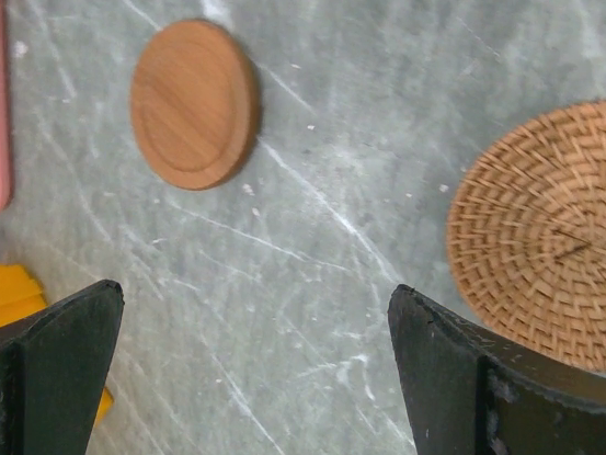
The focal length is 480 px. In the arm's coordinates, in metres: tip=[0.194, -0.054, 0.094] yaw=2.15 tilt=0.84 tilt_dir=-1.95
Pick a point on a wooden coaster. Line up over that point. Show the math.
Wooden coaster: at (195, 103)
Going straight down, the gripper lands at: (363, 234)
Offset right in the picture ~ -0.097 m
Offset up in the picture ~ 0.061 m
Picture right, in the arm's axes = (cos(yaw), sin(yaw)) = (cos(2.15), sin(2.15)) = (-0.547, 0.837)
Picture up, in the arm's axes = (-sin(yaw), cos(yaw)) = (-0.837, -0.547)
Move = offset right * picture right + offset up * picture up = -0.097 * (-0.547, 0.837) + 0.061 * (-0.837, -0.547) = (0.002, -0.115) m
Goal = tip + move = (0.194, -0.054) + (0.002, -0.115) = (0.196, -0.169) m
Length of the move = sqrt(0.002**2 + (-0.115)**2) = 0.115 m
Lined up to begin with (within 0.02 m)? 0.115 >= 0.02, so no
